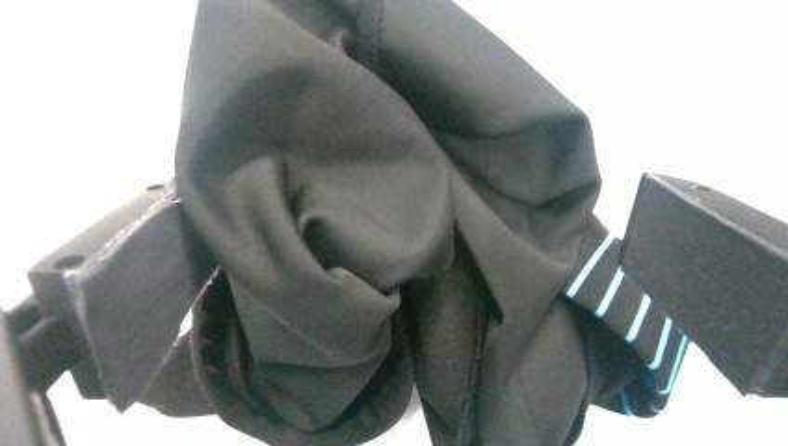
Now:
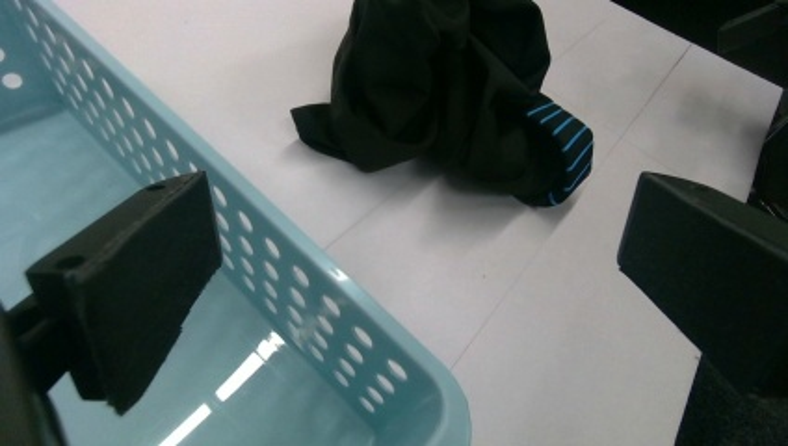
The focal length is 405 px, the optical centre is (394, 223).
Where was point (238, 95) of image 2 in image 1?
hidden
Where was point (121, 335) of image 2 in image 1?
on the gripper
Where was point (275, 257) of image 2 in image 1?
out of view
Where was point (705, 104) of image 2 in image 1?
out of view
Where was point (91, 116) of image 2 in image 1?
out of view
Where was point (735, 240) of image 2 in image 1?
on the gripper
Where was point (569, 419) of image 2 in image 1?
out of view
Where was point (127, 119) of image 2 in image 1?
out of view
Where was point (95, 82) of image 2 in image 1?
out of view
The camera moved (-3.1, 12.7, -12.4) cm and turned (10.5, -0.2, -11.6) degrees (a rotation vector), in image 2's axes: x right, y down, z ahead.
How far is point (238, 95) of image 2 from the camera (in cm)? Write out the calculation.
Same point in image 1: hidden, so can't triangulate
Depth ≈ 28.0 cm
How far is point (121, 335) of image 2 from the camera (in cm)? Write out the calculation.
Same point in image 1: it moves with the camera, so can't triangulate
Depth ≈ 6.0 cm
